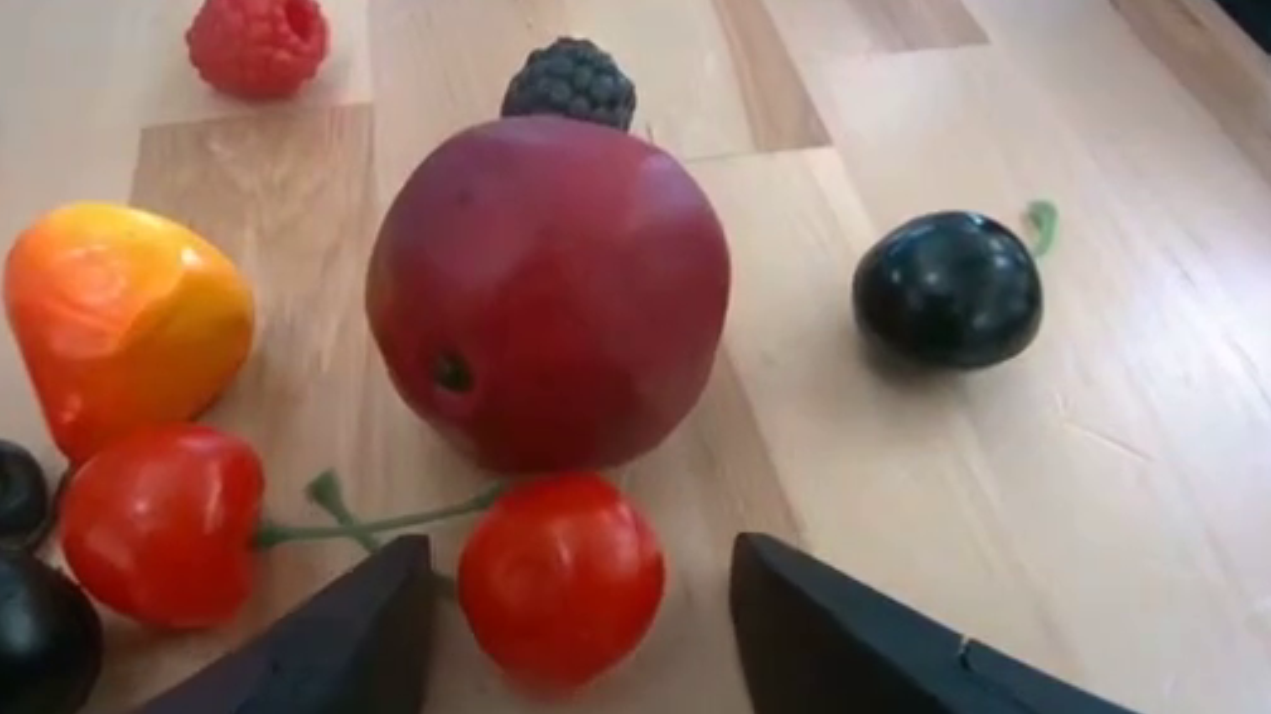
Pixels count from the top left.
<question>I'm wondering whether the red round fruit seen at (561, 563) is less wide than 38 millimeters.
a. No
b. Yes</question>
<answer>b</answer>
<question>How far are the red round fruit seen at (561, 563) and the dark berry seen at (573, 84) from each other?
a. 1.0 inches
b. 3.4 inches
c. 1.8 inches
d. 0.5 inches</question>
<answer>b</answer>
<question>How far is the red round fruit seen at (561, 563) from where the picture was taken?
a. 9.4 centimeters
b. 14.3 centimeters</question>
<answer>a</answer>
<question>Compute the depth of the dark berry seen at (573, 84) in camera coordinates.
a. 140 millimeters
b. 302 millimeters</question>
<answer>a</answer>
